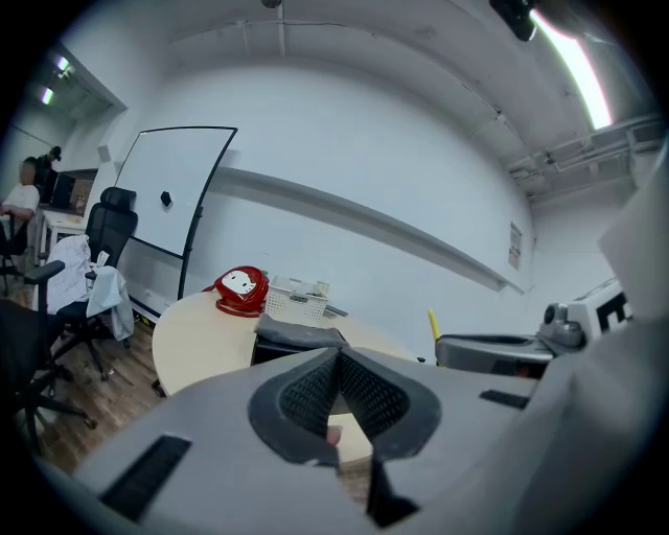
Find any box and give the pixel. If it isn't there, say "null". <274, 353>
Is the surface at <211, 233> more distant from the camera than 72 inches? No
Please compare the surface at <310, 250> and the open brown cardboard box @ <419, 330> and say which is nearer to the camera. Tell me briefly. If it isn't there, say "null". null
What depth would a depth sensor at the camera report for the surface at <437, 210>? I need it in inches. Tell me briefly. I'd estimate 42.8 inches.
